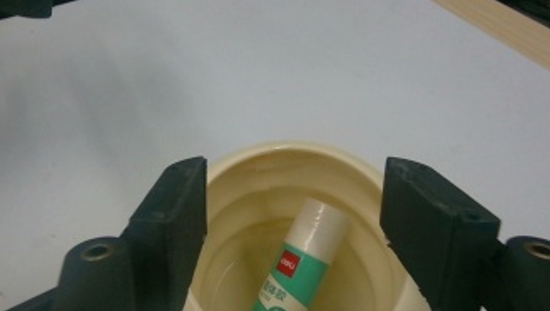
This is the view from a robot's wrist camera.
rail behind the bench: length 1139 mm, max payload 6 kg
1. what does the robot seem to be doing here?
It looks like it's handling a cup with a glue-stick-like tube inside, either moving the cup or placing or picking the tube.
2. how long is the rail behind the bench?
The rail is 1139 mm long.
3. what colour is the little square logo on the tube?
The little square logo is red.
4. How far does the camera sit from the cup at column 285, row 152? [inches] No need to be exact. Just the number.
6
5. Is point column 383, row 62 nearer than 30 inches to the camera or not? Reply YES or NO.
YES.
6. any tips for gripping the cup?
Grip it gently by the sides or rim and keep it upright so nothing falls out.
